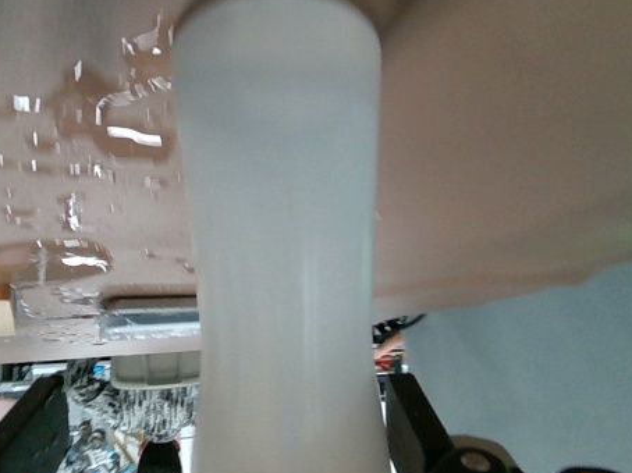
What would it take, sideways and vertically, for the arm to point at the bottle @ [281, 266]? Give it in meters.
0.016 metres right / 0.038 metres up
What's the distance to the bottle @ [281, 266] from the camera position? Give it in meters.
~0.151 metres
